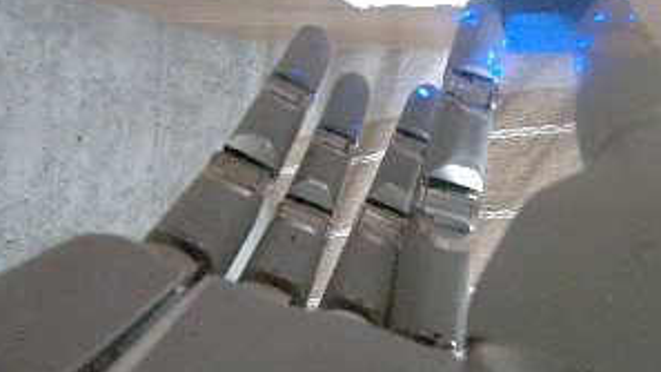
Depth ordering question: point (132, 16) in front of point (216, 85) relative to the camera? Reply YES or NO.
YES
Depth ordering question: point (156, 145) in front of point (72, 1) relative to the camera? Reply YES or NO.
NO
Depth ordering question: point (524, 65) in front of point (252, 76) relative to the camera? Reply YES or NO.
YES
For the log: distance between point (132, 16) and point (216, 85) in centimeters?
17.7 cm
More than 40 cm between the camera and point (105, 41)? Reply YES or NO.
YES
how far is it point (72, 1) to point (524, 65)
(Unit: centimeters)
56.4 cm
